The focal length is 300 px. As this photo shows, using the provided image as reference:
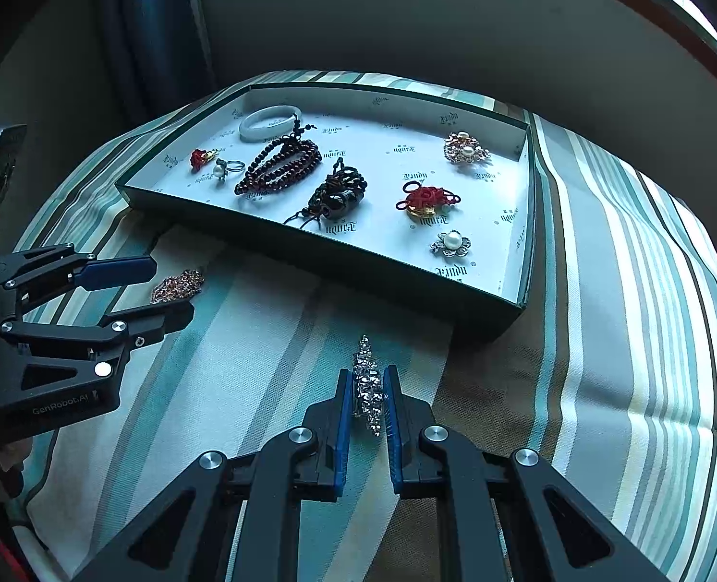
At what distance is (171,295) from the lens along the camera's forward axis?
0.157 metres

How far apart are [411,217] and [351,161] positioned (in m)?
0.080

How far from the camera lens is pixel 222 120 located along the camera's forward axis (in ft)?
0.935

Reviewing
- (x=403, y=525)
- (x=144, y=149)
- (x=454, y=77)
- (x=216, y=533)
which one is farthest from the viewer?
(x=454, y=77)

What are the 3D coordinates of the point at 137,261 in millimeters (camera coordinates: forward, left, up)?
(148, 140, 21)

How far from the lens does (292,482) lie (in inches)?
2.32

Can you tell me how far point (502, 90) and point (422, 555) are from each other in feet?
2.582

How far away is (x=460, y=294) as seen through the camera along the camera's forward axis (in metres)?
0.120

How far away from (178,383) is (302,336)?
7.6 centimetres

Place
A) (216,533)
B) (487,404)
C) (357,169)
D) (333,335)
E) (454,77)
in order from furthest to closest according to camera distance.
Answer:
(454,77), (357,169), (333,335), (487,404), (216,533)

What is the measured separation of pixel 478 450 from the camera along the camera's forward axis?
0.065m

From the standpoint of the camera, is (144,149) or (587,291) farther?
(144,149)

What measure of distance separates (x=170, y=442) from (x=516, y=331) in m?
0.192

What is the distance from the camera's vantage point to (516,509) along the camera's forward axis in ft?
0.158

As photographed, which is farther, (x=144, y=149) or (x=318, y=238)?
(x=144, y=149)

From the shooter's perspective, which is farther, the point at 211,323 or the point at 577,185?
the point at 577,185

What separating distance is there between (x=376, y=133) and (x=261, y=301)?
0.194 meters

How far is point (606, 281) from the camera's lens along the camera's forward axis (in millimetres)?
156

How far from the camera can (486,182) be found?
20.7 cm

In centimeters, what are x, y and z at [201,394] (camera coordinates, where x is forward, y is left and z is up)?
(13.0, 8.2, -5.2)

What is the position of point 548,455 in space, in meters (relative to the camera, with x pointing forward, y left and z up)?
(0.102, -0.090, -0.077)

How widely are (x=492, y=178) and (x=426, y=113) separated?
0.333 feet

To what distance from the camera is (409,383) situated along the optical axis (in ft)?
0.424
